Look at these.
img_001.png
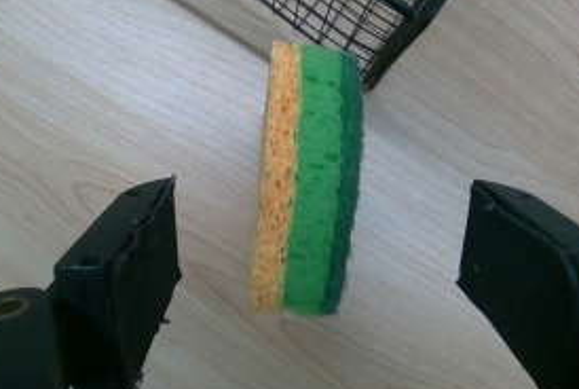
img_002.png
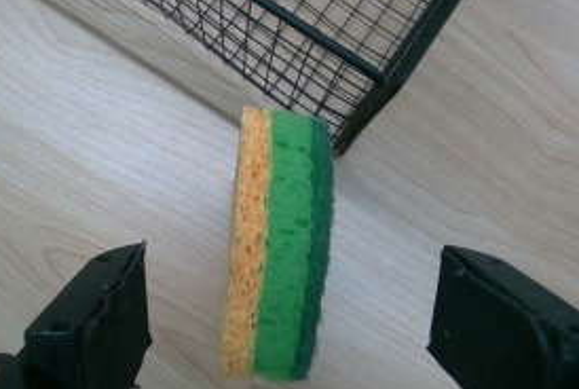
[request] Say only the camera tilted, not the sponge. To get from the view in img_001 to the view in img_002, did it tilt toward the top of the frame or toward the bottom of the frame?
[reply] toward the top of the frame
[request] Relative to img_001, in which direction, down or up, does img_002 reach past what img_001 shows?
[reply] up
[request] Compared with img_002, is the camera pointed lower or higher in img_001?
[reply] lower
